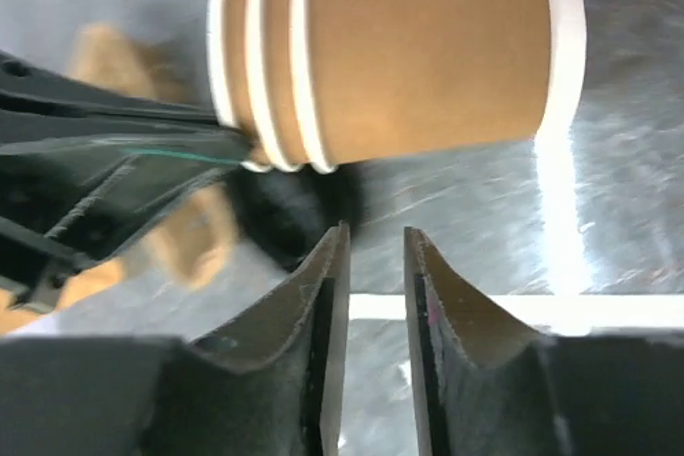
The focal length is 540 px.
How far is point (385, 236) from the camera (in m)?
0.325
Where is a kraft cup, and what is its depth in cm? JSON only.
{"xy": [442, 50], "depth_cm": 17.6}
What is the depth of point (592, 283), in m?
0.251
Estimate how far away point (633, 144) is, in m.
0.227
